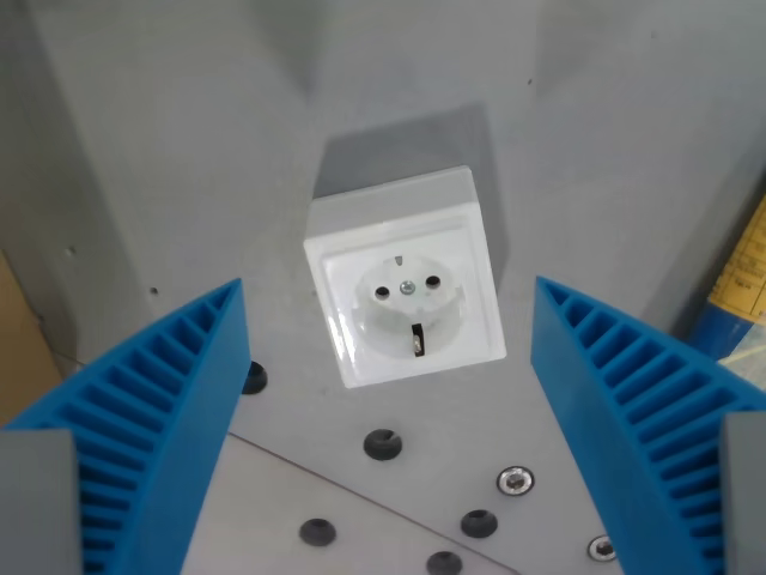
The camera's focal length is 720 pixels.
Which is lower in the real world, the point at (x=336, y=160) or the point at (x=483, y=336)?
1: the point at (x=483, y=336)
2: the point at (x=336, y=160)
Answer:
2
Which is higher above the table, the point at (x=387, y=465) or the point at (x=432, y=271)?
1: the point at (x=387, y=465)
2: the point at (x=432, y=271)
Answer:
2
